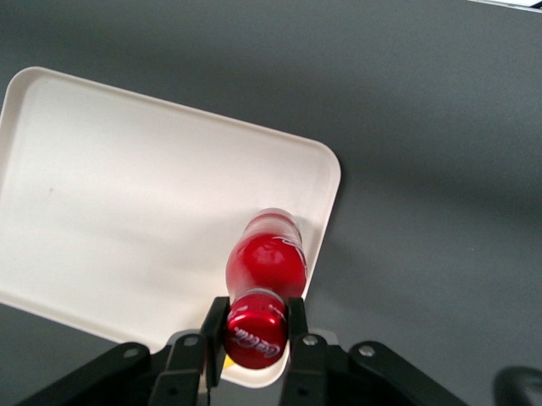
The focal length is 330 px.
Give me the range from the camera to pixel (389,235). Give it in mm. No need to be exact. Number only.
335

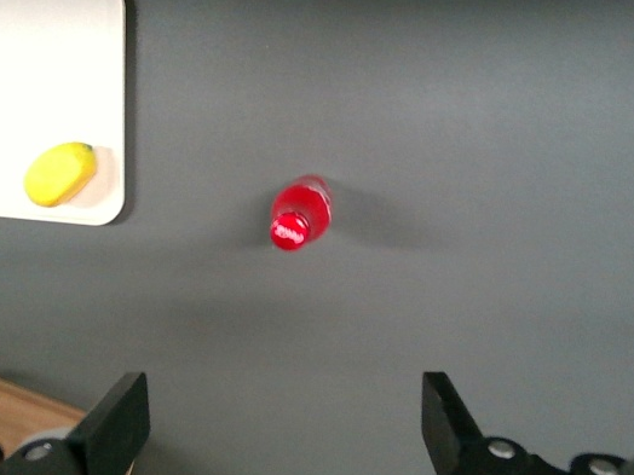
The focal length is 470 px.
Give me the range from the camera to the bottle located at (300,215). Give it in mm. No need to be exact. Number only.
336

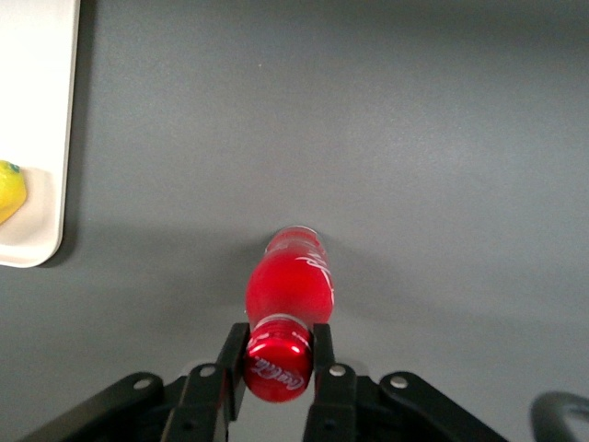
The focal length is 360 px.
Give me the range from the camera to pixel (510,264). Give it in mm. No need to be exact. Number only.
315

